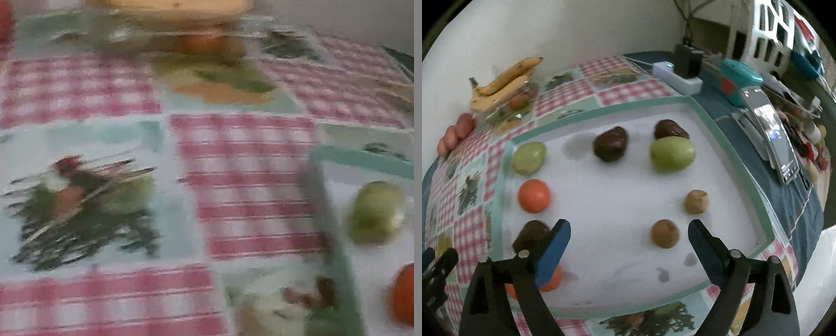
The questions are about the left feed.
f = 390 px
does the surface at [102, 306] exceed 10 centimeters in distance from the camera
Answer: yes
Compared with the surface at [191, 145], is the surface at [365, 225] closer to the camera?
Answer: yes
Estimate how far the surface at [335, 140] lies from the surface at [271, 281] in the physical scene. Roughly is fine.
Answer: around 15 centimeters
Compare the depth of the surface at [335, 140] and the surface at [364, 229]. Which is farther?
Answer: the surface at [335, 140]
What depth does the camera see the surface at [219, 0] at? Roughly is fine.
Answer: around 35 centimeters
